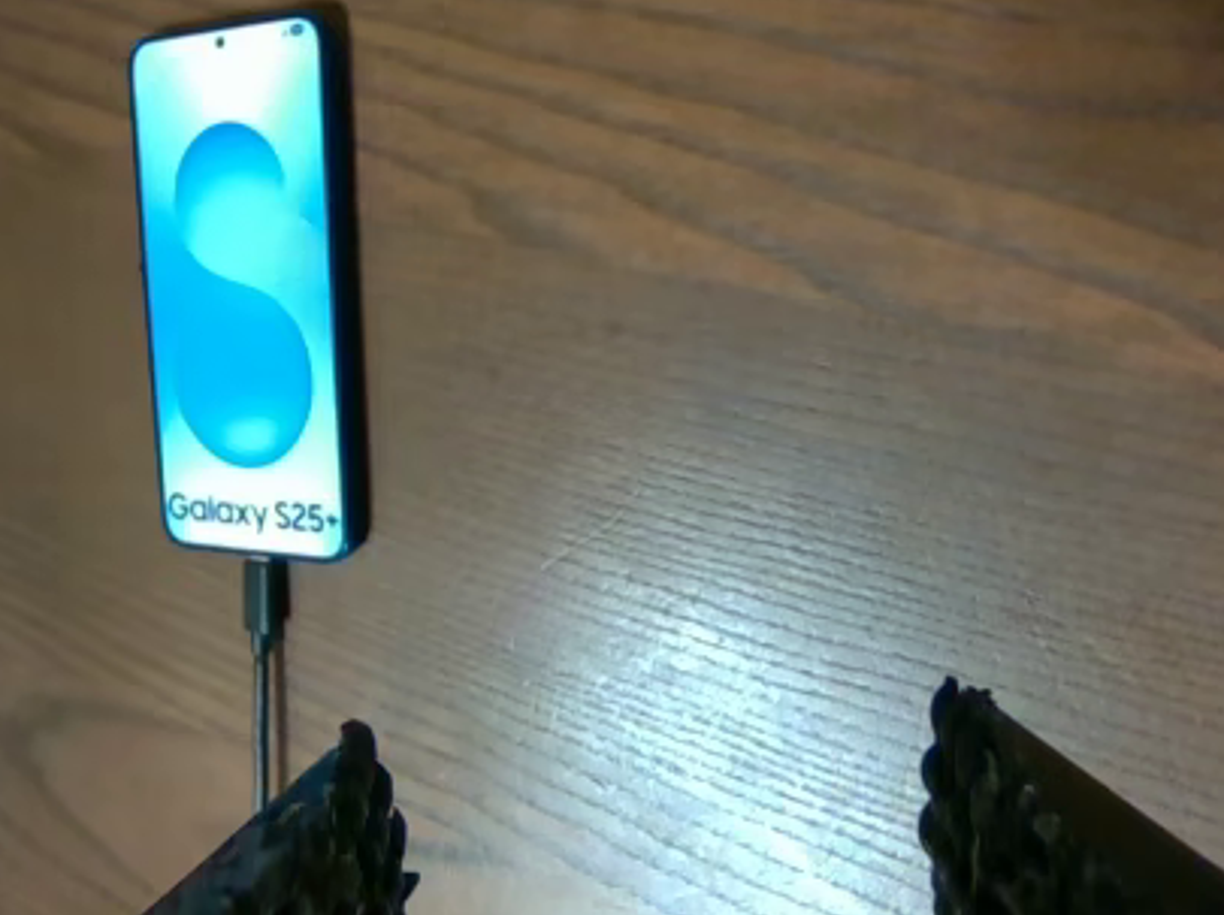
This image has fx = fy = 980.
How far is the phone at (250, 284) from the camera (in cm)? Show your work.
True size ≈ 15.5 cm
Edge pixels: (236, 20), (266, 554)
Size in the image = √((266 - 236)² + (554 - 20)²) = 535 px
Distance = focal length · true size / size in the image = 980 · 15.5 / 535 = 28.4 cm
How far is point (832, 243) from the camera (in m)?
0.234
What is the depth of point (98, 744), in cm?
35.0
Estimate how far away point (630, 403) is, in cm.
25.8
